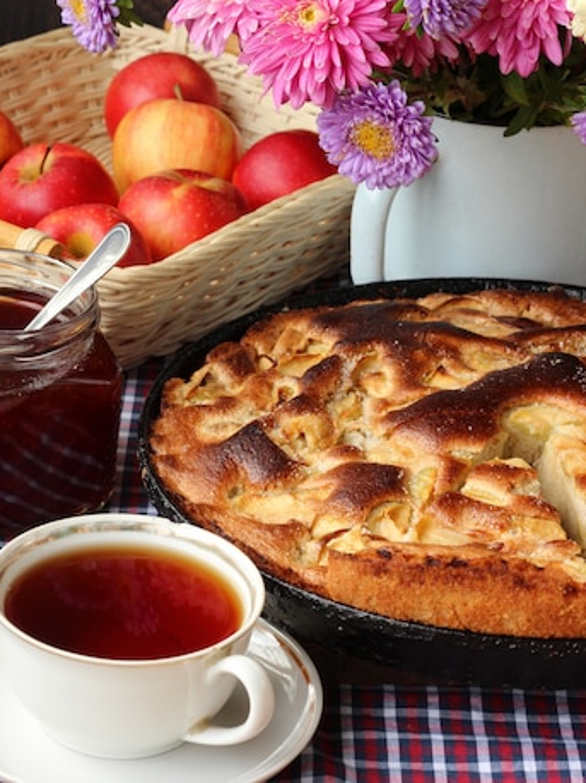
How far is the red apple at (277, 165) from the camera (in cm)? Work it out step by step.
Edge pixels: (233, 185), (321, 147)
True size ≈ 5.2 cm
Size in pixels = √((321 − 233)² + (185 − 147)²) = 96 px
Focal length ≈ 2290 px
Depth = focal length × true size ÷ size in pixels = 2290 × 5.2 ÷ 96 = 124.0 cm
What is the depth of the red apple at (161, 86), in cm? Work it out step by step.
Edge pixels: (104, 115), (215, 84)
True size ≈ 6.8 cm
Size in pixels = √((215 − 104)² + (115 − 84)²) = 115 px
Depth = focal length × true size ÷ size in pixels = 2290 × 6.8 ÷ 115 = 135.4 cm
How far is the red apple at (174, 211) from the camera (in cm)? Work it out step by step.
Edge pixels: (134, 231), (226, 182)
True size ≈ 5.4 cm
Size in pixels = √((226 − 134)² + (231 − 182)²) = 104 px
Depth = focal length × true size ÷ size in pixels = 2290 × 5.4 ÷ 104 = 118.9 cm
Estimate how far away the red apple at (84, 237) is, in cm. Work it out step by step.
Edge pixels: (35, 228), (142, 240)
True size ≈ 5.5 cm
Size in pixels = √((142 − 35)² + (240 − 228)²) = 108 px
Depth = focal length × true size ÷ size in pixels = 2290 × 5.5 ÷ 108 = 116.6 cm
